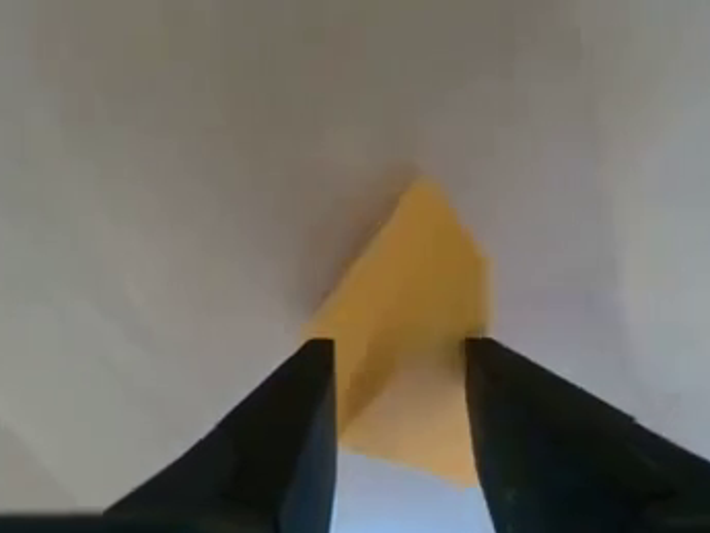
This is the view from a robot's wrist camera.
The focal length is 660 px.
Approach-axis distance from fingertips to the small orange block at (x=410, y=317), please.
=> 0.9in
